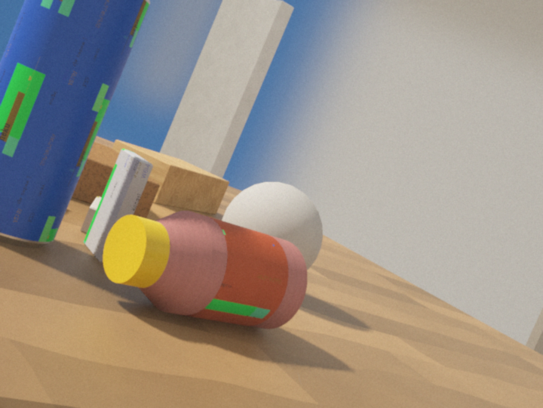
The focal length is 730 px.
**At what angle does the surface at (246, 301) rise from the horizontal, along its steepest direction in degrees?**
77

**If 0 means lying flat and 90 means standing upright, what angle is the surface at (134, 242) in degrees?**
90

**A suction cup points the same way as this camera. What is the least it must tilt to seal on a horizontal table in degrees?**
86

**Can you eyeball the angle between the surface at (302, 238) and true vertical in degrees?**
14

